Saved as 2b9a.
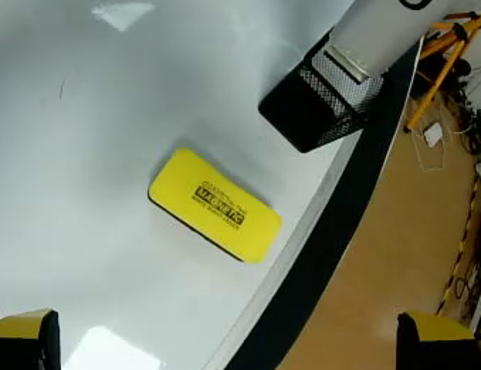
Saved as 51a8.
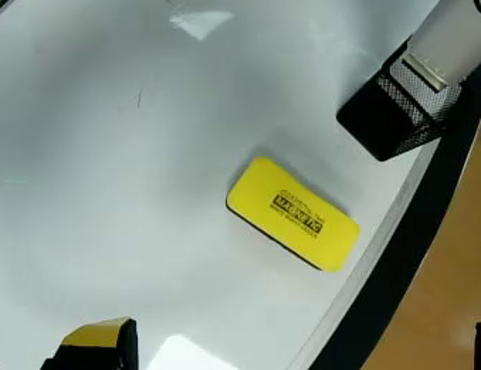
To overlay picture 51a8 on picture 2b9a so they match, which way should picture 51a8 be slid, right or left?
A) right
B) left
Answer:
B
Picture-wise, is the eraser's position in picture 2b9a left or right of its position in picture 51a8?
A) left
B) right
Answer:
A
